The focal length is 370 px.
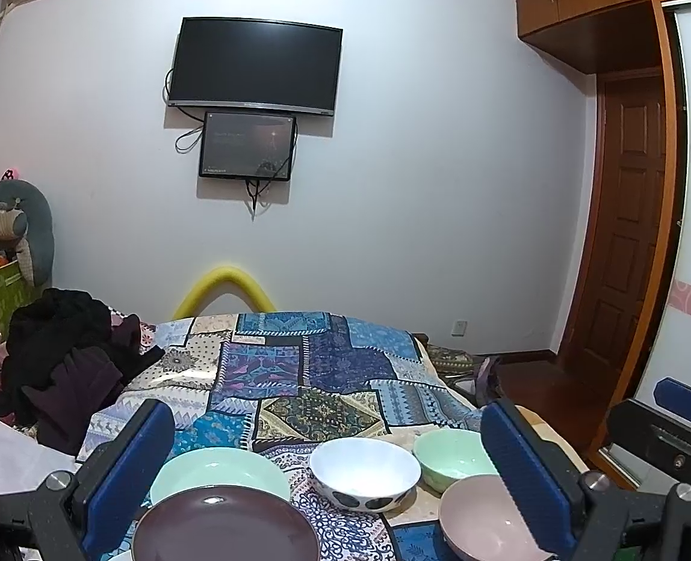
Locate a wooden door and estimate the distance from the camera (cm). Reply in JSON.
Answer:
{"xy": [629, 222], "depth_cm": 168.2}

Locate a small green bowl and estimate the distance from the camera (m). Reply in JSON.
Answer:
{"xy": [452, 457], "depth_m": 0.516}

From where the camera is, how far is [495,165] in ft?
6.09

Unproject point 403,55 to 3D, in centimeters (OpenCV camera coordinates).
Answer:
(29.8, -112.3, 158.0)

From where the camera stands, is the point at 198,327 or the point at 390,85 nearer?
the point at 198,327

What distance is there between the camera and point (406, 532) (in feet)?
1.15

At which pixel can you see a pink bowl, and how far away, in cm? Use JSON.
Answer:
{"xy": [491, 528], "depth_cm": 35.4}

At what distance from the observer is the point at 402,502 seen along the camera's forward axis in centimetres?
41.3

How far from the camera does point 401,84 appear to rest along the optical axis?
1.62 meters

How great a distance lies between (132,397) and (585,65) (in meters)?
2.81

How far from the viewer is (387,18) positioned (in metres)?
1.51

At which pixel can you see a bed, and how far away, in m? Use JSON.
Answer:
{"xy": [316, 366], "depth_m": 0.839}

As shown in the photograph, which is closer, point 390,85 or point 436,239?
point 390,85

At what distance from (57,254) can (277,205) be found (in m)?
1.12

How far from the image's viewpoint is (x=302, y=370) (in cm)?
83.1

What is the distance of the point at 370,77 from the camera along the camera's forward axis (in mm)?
1574

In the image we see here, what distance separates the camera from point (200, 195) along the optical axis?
5.008ft

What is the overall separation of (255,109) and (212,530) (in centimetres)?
153.0

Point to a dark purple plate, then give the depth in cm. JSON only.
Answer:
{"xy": [226, 551], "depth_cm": 29.5}

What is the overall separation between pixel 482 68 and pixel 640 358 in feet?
5.32

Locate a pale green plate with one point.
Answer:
(220,477)

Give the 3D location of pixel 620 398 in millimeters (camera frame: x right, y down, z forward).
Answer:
(1117, 454, 1129)

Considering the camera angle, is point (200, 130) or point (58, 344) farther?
point (200, 130)
